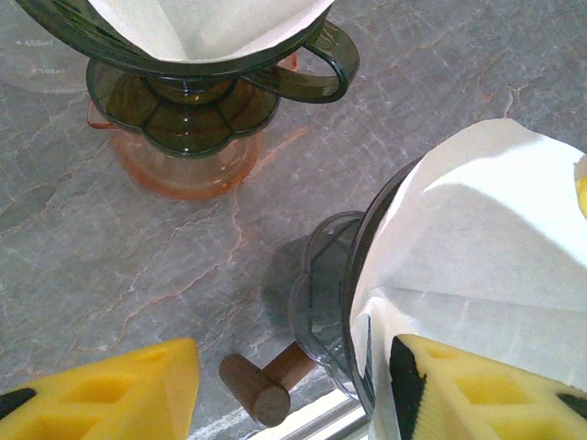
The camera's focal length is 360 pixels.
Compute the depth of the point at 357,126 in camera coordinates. 30.2 centimeters
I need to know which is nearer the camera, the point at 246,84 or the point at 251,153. the point at 246,84
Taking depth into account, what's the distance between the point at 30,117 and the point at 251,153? 15.1 centimeters
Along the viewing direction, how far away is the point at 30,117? 24.2 centimeters
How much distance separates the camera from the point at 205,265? 25.4 centimeters
